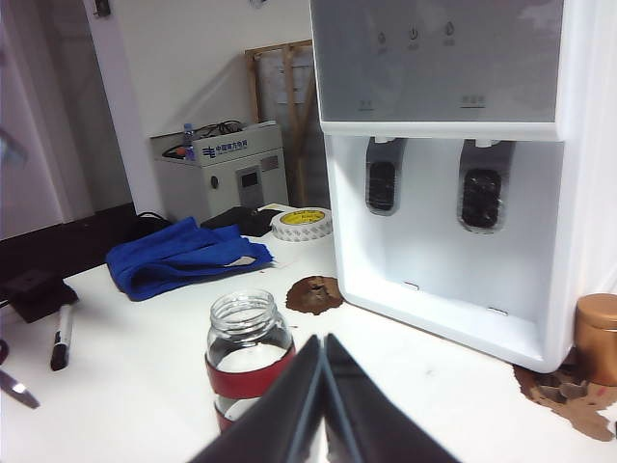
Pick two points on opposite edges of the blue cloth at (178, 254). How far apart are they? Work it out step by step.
Physical span ≈ 19.2 cm
Edge pixels: (111, 274), (241, 237)
Apparent span = √((241 - 111)² + (274 - 237)²) = 135 px
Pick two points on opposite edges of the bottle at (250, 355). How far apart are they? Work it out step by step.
Physical span ≈ 5.9 cm
Edge pixels: (206, 365), (294, 347)
Apparent span = √((294 - 206)² + (365 - 347)²) = 90 px
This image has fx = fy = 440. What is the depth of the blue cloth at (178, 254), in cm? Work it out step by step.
Distance from the camera = focal length · physical span / apparent span = 440 · 19.2 / 135 = 62.6 cm
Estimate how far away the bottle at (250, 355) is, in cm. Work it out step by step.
Distance from the camera = focal length · physical span / apparent span = 440 · 5.9 / 90 = 28.8 cm
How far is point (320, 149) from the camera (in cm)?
203.9
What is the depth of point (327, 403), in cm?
8.1
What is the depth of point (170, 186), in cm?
206.1
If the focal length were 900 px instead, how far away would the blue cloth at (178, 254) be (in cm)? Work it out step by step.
Distance from the camera = focal length · physical span / apparent span = 900 · 19.2 / 135 = 128.0 cm
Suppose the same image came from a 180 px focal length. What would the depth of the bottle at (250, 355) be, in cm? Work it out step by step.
Distance from the camera = focal length · physical span / apparent span = 180 · 5.9 / 90 = 11.8 cm
